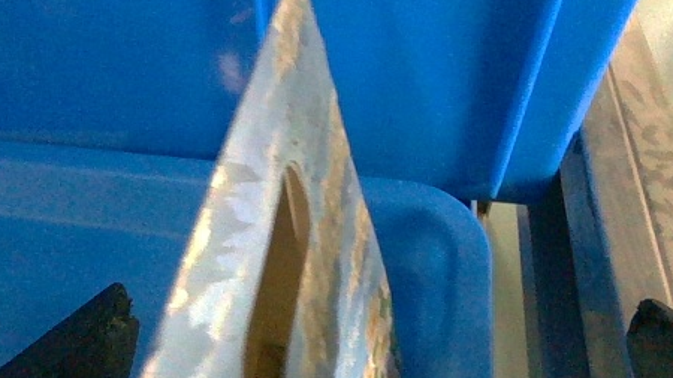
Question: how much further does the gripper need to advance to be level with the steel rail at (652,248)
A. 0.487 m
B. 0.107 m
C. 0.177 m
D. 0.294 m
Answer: B

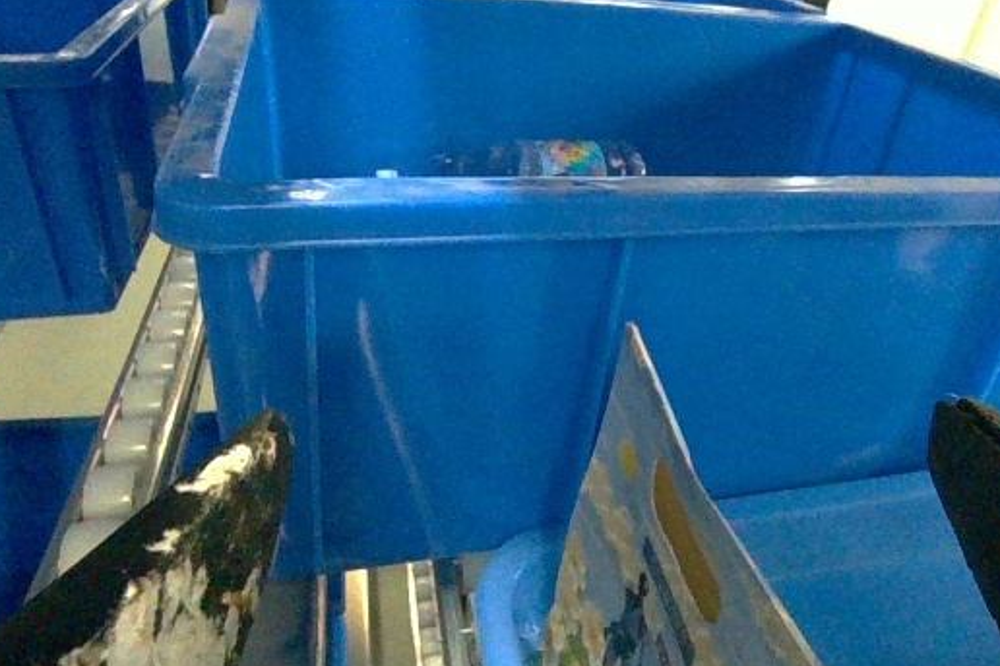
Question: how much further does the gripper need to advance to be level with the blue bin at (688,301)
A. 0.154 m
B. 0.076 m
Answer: A

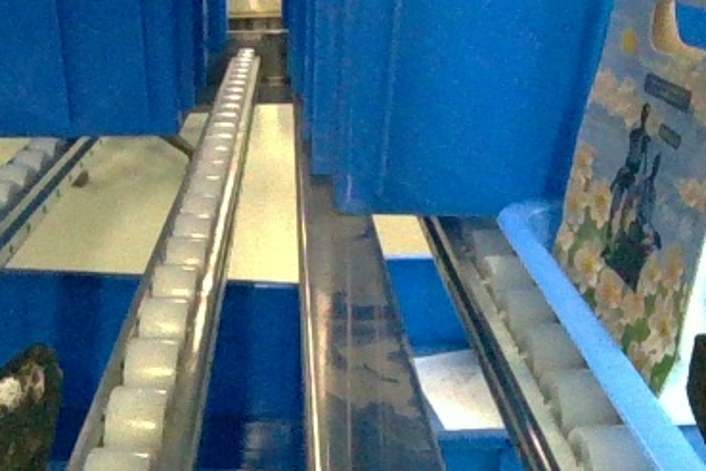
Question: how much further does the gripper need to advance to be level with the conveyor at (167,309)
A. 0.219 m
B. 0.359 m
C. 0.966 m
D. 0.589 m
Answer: A

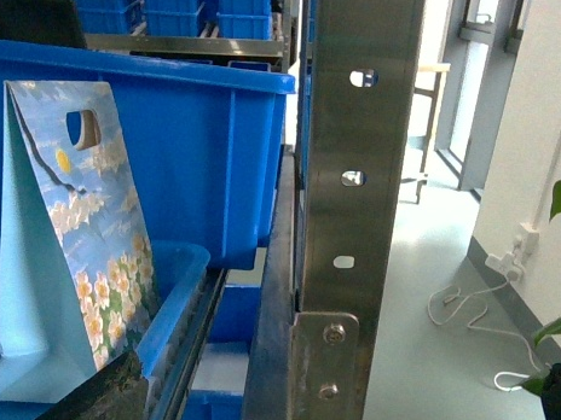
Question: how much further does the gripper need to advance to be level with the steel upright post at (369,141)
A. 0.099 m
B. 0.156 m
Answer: B

